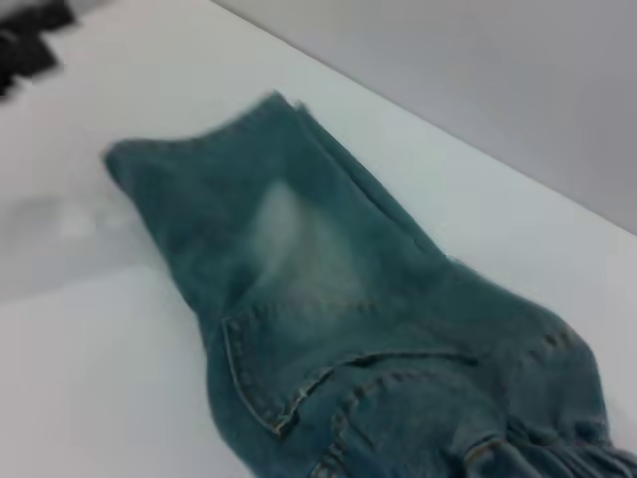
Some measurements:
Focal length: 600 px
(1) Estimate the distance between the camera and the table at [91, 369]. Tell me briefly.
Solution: Estimated at 388 mm.
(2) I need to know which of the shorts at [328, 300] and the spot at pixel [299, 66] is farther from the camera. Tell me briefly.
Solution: The spot at pixel [299, 66] is further away.
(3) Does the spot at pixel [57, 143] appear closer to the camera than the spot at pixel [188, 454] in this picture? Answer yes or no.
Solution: no
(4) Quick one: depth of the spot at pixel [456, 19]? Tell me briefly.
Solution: Somewhere near 410 mm.
